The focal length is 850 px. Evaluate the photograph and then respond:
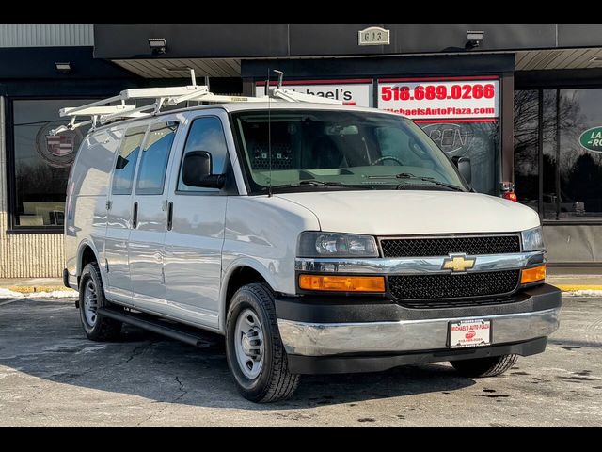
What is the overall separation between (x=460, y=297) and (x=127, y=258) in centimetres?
336

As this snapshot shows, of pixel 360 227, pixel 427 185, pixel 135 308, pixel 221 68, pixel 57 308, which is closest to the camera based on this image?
pixel 360 227

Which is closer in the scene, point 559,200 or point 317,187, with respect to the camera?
point 317,187

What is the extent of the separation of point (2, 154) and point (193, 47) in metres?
4.18

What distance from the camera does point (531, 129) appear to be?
14812 mm

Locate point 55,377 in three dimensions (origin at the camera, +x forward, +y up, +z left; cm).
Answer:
(675, -120, 195)

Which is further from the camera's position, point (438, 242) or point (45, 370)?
point (45, 370)

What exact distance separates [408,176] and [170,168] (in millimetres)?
1936

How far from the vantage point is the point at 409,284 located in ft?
17.1

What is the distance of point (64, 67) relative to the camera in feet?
47.3

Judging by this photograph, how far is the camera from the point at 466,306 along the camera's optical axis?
17.4 ft

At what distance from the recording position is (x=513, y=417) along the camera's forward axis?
5285 millimetres

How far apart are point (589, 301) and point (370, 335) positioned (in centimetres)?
705

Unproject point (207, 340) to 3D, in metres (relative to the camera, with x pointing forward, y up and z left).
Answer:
(6.29, -0.84, 0.69)

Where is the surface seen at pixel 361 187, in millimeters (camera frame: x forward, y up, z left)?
(5945, 266, -424)

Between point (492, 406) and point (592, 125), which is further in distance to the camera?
point (592, 125)

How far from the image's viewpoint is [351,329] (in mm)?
5047

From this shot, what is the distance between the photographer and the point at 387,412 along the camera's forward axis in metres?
5.42

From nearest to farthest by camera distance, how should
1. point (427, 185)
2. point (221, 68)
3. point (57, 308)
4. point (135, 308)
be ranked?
point (427, 185) < point (135, 308) < point (57, 308) < point (221, 68)

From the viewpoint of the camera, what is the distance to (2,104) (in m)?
14.8

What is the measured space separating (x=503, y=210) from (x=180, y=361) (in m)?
3.15

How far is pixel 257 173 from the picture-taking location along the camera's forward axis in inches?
236

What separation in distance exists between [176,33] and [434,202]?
341 inches
